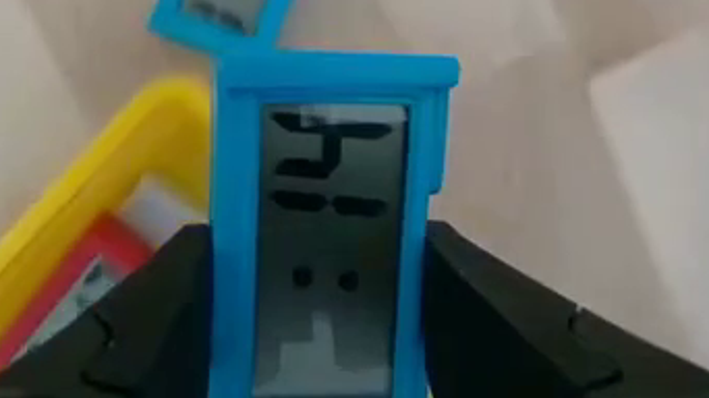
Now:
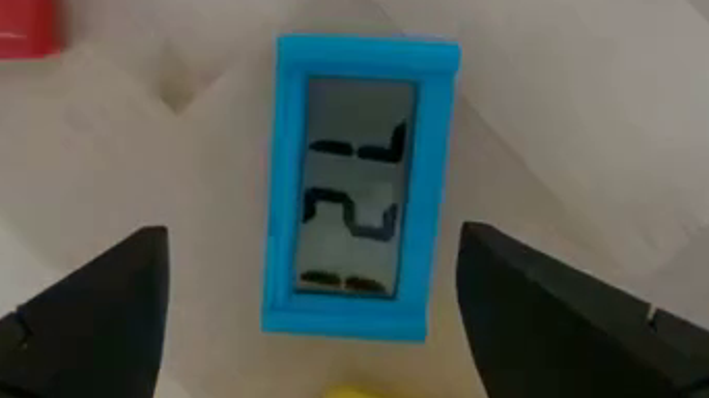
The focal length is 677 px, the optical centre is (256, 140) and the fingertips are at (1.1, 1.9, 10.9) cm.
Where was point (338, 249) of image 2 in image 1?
out of view
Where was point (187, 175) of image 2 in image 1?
out of view
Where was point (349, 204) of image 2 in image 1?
out of view
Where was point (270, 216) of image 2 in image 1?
out of view
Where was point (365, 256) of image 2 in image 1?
out of view
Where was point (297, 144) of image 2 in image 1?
out of view
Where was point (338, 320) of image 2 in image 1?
[206, 38]
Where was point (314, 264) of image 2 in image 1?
out of view
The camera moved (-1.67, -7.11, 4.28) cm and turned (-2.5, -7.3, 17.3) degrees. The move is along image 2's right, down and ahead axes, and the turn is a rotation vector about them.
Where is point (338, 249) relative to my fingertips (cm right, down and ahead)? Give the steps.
Same point in image 1: out of view, so can't triangulate
Estimated depth ≈ 14.0 cm
Right of the camera = (x − centre x) × depth / focal length = (338 − 256) × 14.0 / 677 = 1.7 cm
Down from the camera = (y − centre y) × depth / focal length = (249 − 140) × 14.0 / 677 = 2.3 cm
From the fingertips = (right, down, depth) − fingertips = (1.7, 2.3, 14.0) − (1.1, 1.9, 10.9) = (0.6, 0.4, 3.1) cm
Between the fingers? no
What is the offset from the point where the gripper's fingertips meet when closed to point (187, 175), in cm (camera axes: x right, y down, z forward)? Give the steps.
Same point in image 1: out of view, so can't triangulate
Estimated depth ≈ 15.1 cm
Right of the camera = (x − centre x) × depth / focal length = (187 − 256) × 15.1 / 677 = -1.5 cm
Down from the camera = (y − centre y) × depth / focal length = (175 − 140) × 15.1 / 677 = 0.8 cm
From the fingertips = (right, down, depth) − fingertips = (-1.5, 0.8, 15.1) − (1.1, 1.9, 10.9) = (-2.6, -1.1, 4.2) cm
Between the fingers? no
